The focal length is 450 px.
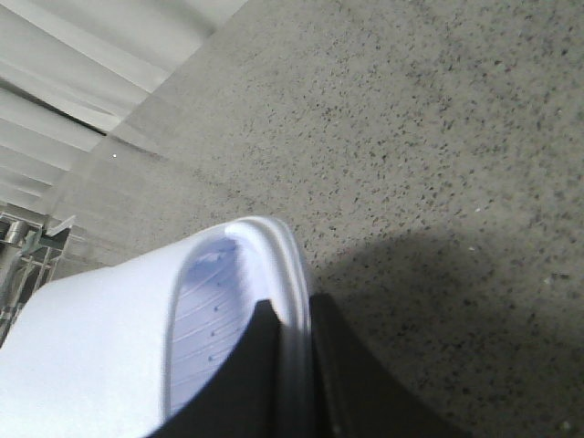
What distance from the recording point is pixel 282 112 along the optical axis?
37.9 cm

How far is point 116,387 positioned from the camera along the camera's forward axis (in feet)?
0.421

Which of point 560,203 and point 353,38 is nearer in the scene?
point 560,203

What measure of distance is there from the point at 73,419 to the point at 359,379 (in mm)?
102

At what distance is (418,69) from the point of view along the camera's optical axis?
26.6cm

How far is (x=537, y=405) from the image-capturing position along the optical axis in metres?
0.153

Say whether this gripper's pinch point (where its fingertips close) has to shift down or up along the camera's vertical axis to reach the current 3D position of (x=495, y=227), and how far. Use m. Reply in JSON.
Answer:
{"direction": "up", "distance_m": 0.024}

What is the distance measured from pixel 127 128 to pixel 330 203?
64.9 centimetres

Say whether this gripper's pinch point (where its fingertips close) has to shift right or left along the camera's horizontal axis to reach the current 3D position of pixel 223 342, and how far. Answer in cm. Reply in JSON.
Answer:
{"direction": "left", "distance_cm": 2.6}

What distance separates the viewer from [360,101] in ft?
0.979

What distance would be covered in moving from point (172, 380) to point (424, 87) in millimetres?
201

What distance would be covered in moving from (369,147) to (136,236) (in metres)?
0.369

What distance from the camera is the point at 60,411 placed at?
138 millimetres

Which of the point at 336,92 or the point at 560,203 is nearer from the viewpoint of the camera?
the point at 560,203

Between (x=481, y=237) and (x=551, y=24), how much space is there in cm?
10.5

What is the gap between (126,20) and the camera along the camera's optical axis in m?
0.623

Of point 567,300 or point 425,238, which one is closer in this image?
point 567,300

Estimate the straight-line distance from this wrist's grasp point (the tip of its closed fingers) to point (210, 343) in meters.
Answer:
0.051

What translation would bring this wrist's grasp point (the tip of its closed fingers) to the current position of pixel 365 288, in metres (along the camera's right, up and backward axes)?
(0.036, -0.009, -0.114)

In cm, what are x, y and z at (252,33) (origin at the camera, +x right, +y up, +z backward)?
(-4.9, 19.9, -50.8)

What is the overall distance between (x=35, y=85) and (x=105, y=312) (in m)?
0.812

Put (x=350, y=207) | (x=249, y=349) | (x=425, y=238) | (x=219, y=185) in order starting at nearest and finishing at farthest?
(x=249, y=349) → (x=425, y=238) → (x=350, y=207) → (x=219, y=185)

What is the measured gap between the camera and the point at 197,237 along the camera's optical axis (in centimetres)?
14.9

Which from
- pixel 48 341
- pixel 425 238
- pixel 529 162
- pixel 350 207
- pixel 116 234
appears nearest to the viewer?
pixel 48 341

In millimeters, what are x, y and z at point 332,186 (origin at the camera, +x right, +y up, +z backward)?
(24, 15, -286)

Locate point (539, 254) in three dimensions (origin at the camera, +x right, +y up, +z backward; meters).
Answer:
(0.093, -0.017, -0.172)

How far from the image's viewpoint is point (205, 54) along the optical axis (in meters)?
0.616
